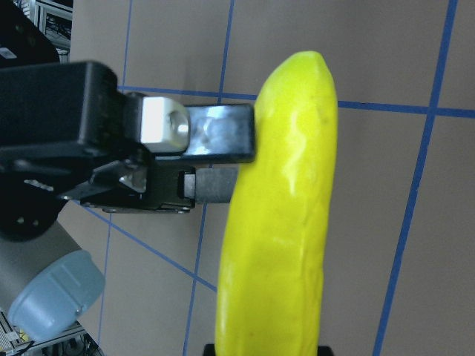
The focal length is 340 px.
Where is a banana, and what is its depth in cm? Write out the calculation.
Location: (271, 265)
Opposite edges: (232, 200), (329, 209)
Apparent size = sqrt((329 - 232)^2 + (209 - 200)^2) = 97 px
Actual size ≈ 3.8 cm
Distance from the camera = focal length * actual size / apparent size = 340 * 3.8 / 97 = 13.3 cm
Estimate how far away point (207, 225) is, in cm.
74.0
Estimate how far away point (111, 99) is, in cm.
12.0
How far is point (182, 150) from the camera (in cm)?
13.4
